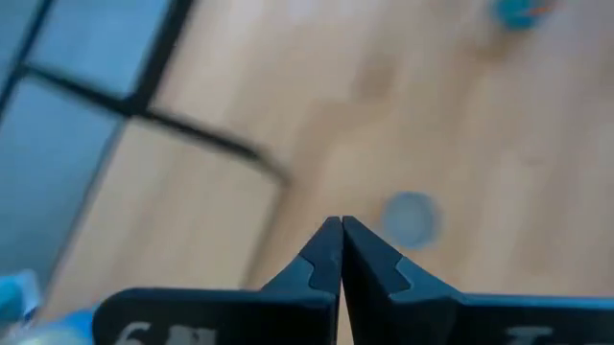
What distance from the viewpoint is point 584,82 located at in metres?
0.369

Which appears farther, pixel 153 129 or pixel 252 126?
pixel 252 126

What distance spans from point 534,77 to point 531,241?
0.197 meters

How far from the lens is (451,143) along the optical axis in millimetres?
372

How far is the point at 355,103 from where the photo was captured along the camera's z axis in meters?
0.386

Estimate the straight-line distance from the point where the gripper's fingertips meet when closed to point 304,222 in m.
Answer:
0.267

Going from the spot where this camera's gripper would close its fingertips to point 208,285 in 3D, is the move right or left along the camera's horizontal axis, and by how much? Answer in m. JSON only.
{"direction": "left", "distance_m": 0.117}

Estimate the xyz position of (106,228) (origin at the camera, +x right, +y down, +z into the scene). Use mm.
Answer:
(-227, 59, 343)

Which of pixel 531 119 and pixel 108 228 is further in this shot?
pixel 531 119

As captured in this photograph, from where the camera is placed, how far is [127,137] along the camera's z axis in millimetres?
354

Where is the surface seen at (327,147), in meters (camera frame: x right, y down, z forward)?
(0.022, -0.035, 0.382)

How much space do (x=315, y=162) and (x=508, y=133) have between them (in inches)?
9.22

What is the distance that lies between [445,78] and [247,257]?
1.041 feet

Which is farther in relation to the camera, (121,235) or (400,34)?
(400,34)

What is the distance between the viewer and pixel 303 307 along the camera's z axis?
0.035m

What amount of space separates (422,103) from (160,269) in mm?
358

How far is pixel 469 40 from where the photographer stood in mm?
385

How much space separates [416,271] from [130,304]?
2.12 inches

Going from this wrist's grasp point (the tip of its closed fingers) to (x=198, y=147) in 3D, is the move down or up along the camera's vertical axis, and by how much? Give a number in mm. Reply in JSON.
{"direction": "up", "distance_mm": 51}

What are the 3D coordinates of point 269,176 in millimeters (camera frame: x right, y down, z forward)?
(-44, 2, 338)

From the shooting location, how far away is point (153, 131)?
13.90 inches

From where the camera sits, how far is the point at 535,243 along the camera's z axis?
1.152ft

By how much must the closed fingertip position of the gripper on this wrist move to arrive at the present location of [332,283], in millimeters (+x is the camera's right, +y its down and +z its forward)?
(-6, 2, -48)

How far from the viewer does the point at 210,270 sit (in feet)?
1.084

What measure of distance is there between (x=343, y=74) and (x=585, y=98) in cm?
29.0
